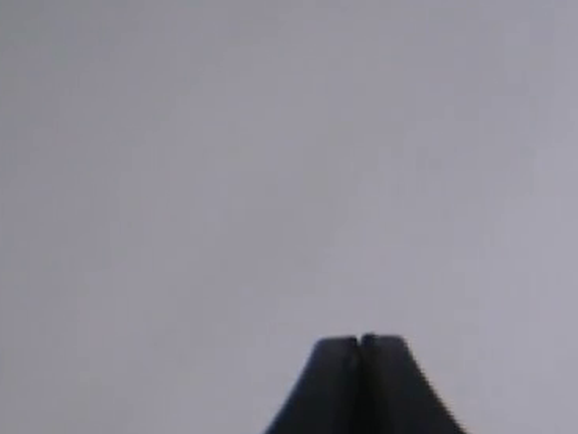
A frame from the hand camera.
Range to the point at [484, 159]? A rough figure will do.
It's 0.69 m away.
Compute the depth of the point at [344, 19] in camera coordinates. A rough figure will do.
0.65 m.
Please verify whether the lens is less than 0.3 m from the point at [358, 161]. (yes/no)
No
How far into the scene is the point at [66, 331], counting from the camera? A rough figure will do.
The depth is 0.67 m.
Checking: how far is the point at [541, 371] from my camera right now? A rough figure will do.
The camera is 0.72 m from the point at [541, 371].
how far between the point at [358, 161] and the point at [484, 159]
A rough figure will do.
I'd say 0.12 m.
Distance of the point at [575, 209] from camera < 0.47 m? (yes/no)
No
Depth estimate for the point at [117, 378], please. A rough figure will do.
It's 0.68 m away.
